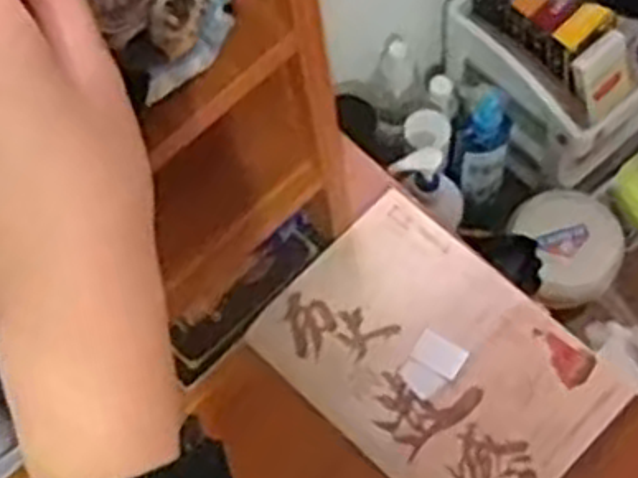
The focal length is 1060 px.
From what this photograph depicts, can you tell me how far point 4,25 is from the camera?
0.293 metres

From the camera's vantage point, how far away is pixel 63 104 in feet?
0.987

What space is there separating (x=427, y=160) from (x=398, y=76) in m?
0.087

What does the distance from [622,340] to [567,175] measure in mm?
150

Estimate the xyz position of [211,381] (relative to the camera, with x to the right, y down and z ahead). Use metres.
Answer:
(-0.069, 0.093, 0.686)

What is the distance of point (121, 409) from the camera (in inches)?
11.67

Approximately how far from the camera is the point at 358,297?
69.3 centimetres

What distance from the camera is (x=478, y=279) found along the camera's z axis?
70.0 centimetres

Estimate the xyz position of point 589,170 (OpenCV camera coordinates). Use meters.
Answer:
(0.233, -0.058, 0.912)

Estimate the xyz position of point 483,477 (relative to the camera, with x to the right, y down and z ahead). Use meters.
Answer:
(0.101, 0.146, 0.642)

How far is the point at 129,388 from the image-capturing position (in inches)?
11.76

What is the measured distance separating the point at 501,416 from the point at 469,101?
358mm

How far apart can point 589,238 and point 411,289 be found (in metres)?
0.265

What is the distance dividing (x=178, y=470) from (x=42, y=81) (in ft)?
0.379

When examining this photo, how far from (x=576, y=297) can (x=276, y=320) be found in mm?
309

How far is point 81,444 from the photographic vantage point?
0.960ft

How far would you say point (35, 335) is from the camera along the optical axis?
29.8 cm

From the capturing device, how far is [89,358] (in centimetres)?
29.5
